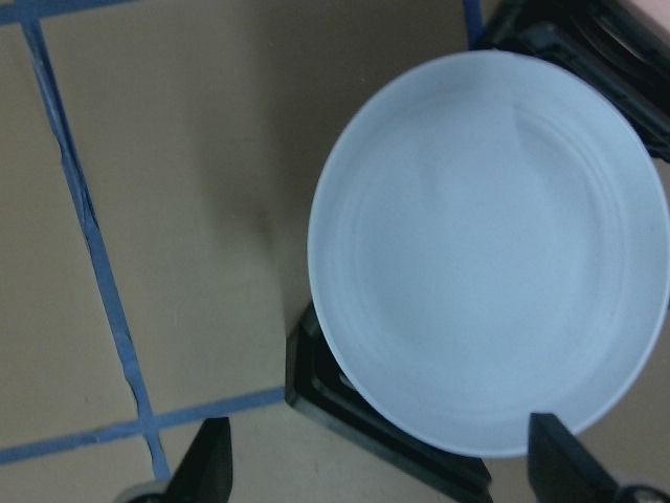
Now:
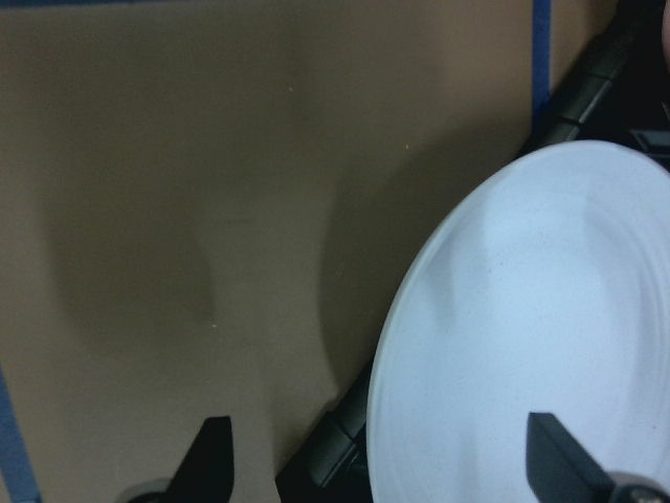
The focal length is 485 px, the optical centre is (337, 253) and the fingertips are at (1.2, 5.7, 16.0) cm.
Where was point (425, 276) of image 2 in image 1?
[352, 165]
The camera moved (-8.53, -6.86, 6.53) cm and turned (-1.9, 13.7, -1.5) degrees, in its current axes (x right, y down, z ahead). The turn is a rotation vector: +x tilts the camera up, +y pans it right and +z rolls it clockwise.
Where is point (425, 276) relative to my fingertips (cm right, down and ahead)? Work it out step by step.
Match in image 1: (352, 165)
Lens distortion: small
Without the rotation = (352, 165) rotated by (1.9, -13.7, 1.5) degrees = (237, 145)
Parallax in x = 237 − 425 = -188 px
Pixels from centre = 237 − 337 = -100 px
Depth = (focal length × move right − pixels from centre × move ahead) / parallax = (485 × (-8.53) − (-100) × 6.53) / (-188) = (-4137.05 − (-653)) / (-188) = -3484.05 / (-188) = 18.5 cm
Right of the camera = (x − centre x) × depth / focal length = (425 − 337) × 18.5 / 485 = 3.4 cm
Down from the camera = (y − centre y) × depth / focal length = (276 − 253) × 18.5 / 485 = 0.9 cm
From the fingertips = (right, down, depth) − fingertips = (3.4, 0.9, 18.5) − (1.2, 5.7, 16.0) = (2.2, -4.8, 2.5) cm
Would closing now pinch that exact spot? no
